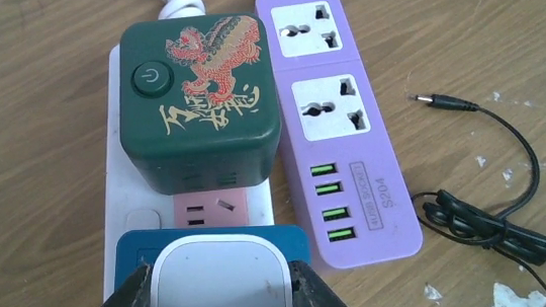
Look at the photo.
Project the fingertip-to-purple power strip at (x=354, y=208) vector onto the approach axis: how long is it, in centimetres?
Answer:
8.1 cm ahead.
what's the forward distance to the green adapter from the fingertips along the approach axis
Report lengths in centimetres.
Answer:
Around 5.5 cm forward.
For the tool to point directly at the green adapter, does it move up or down in the camera picture?
Answer:
Up from the camera's view.
The gripper needs to line up with the purple power strip; what side-to-side move does that take, in centimetres?
Answer:
Just about 6.1 cm to the right.
what's the side-to-side gap from the fingers to the green adapter
Report lengths in centimetres.
Answer:
About 0.8 cm to the left, I think.
